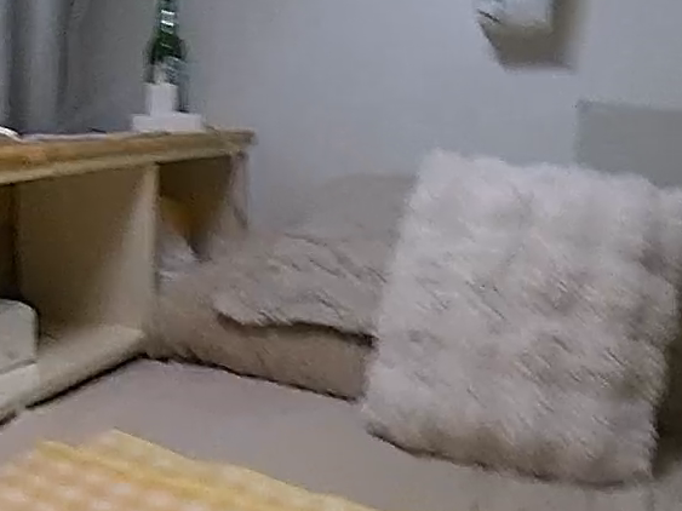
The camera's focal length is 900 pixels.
Can you tell me if the fluffy pillow at pixel x=527, y=314 is narrow enough for a gripper that opens to 20 cm?
[1] No
[2] Yes
1
Horizontal centring check: should the fluffy pillow at pixel x=527, y=314 move left or right, with the camera held still?
[1] right
[2] left
2
